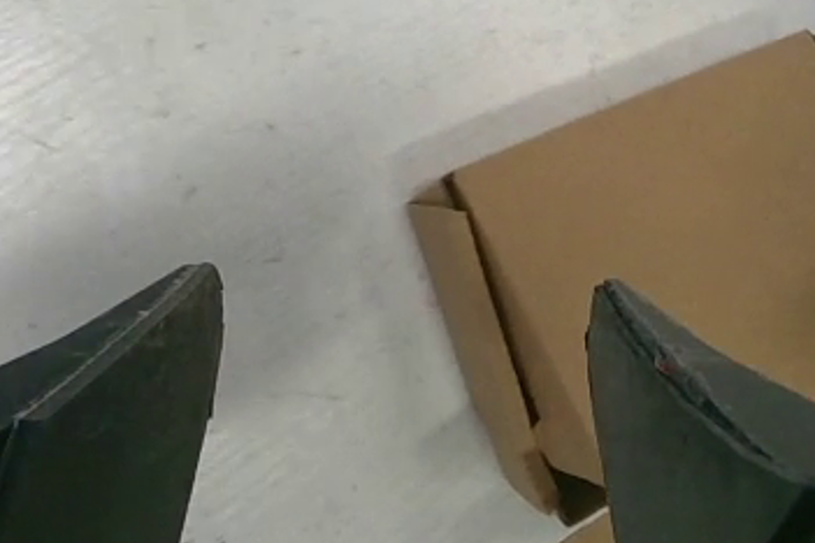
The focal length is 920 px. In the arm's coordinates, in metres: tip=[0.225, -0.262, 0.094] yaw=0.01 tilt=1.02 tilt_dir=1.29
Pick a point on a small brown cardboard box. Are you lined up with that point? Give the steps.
Small brown cardboard box: at (732, 191)
Spot straight below the gripper: (278, 277)
Error right in the picture ≈ 0.110 m
Error up in the picture ≈ 0.023 m
Picture right, in the arm's axes = (cos(yaw), sin(yaw)) = (cos(0.01), sin(0.01)) = (1.000, 0.010)
Picture up, in the arm's axes = (-sin(yaw), cos(yaw)) = (-0.010, 1.000)
Move = error right × picture right + error up × picture up = 0.110 × (1.000, 0.010) + 0.023 × (-0.010, 1.000) = (0.110, 0.024) m
Target = tip + move = (0.225, -0.262) + (0.110, 0.024) = (0.335, -0.238) m
Distance to move = √(0.110² + 0.024²) = 0.113 m
Lined up (within 0.02 m)? 0.113 ≥ 0.02, so no
